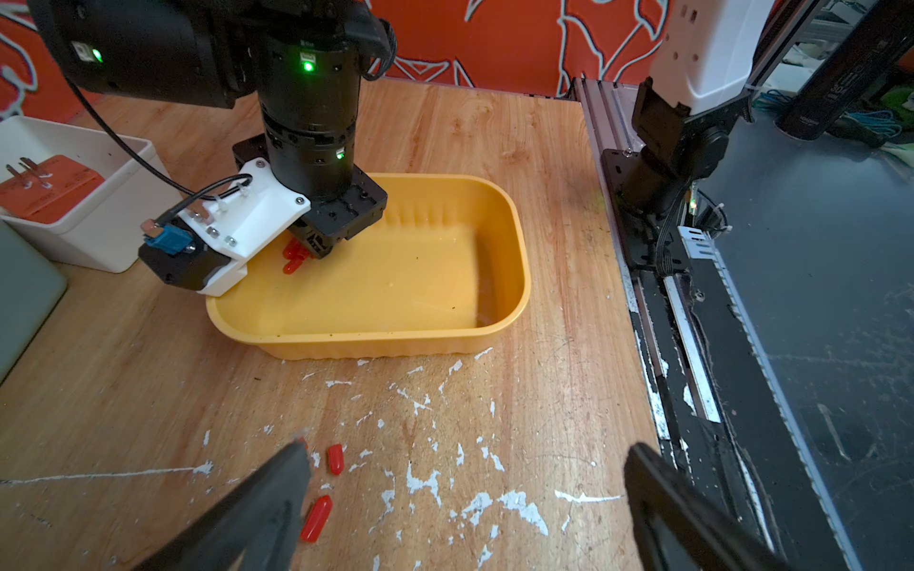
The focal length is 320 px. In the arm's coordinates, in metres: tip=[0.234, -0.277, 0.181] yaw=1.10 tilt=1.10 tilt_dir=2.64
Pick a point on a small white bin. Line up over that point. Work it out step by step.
Small white bin: pixel (96, 236)
Where the gripper would land: (449, 496)
Gap right in the image ≈ -0.308 m
Gap up in the image ≈ 0.170 m
Image right, in the arm's axes = (cos(yaw), sin(yaw)) = (cos(1.10), sin(1.10)) = (0.454, 0.891)
Image up, in the arm's axes = (-sin(yaw), cos(yaw)) = (-0.891, 0.454)
Move = gap right * image right + gap up * image up = -0.308 * (0.454, 0.891) + 0.170 * (-0.891, 0.454) = (-0.291, -0.197) m
New position = tip + move = (0.234, -0.277) + (-0.291, -0.197) = (-0.057, -0.474) m
Length of the move = sqrt((-0.291)^2 + (-0.197)^2) = 0.351 m
Already lined up (within 0.02 m)? 0.351 >= 0.02, so no
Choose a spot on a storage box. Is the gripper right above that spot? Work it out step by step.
Storage box: pixel (423, 286)
Where the gripper would land: (449, 496)
Gap right in the image ≈ -0.030 m
Gap up in the image ≈ 0.167 m
Image right, in the arm's axes = (cos(yaw), sin(yaw)) = (cos(1.10), sin(1.10)) = (0.454, 0.891)
Image up, in the arm's axes = (-sin(yaw), cos(yaw)) = (-0.891, 0.454)
Move = gap right * image right + gap up * image up = -0.030 * (0.454, 0.891) + 0.167 * (-0.891, 0.454) = (-0.162, 0.049) m
New position = tip + move = (0.234, -0.277) + (-0.162, 0.049) = (0.072, -0.228) m
Length of the move = sqrt((-0.162)^2 + 0.049^2) = 0.169 m
Lined up (within 0.02 m)? 0.169 >= 0.02, so no
